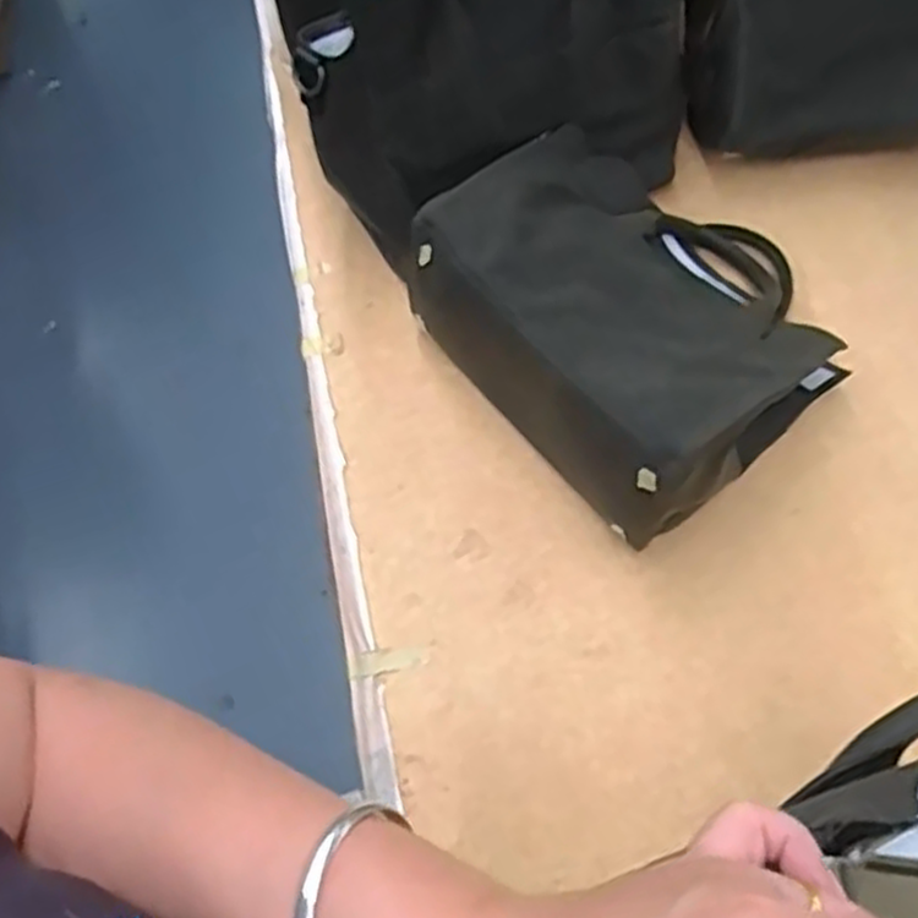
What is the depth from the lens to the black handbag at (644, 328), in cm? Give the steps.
Edge pixels: (484, 167), (754, 460)
Actual span parallel to the image plane: about 27.0 cm
Span in the image = sqrt((754 - 484)^2 + (460 - 167)^2) = 398 px
Focal length: about 900 px
Depth = focal length * actual span / span in the image = 900 * 27.0 / 398 = 61.1 cm
